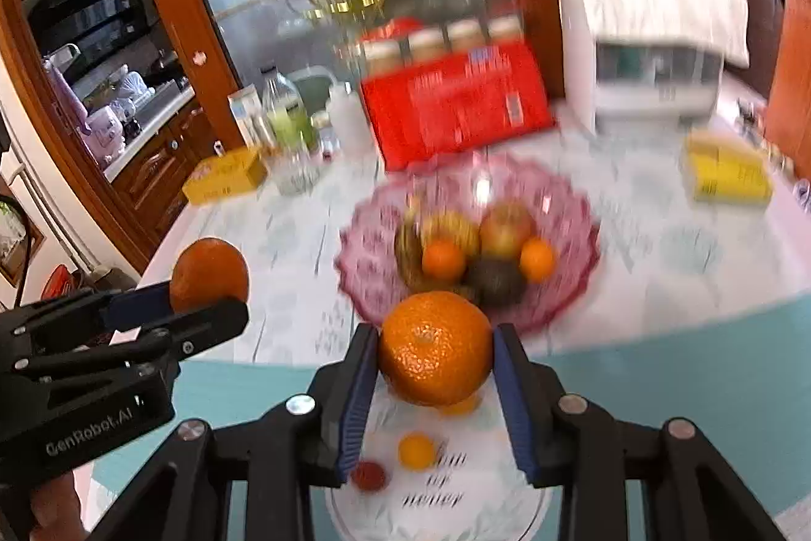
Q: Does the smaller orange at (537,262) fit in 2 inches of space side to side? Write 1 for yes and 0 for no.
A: 1
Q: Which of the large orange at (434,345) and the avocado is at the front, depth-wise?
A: The large orange.
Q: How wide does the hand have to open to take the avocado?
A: Around 1.8 inches.
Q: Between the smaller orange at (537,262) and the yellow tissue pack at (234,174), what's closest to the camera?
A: The smaller orange.
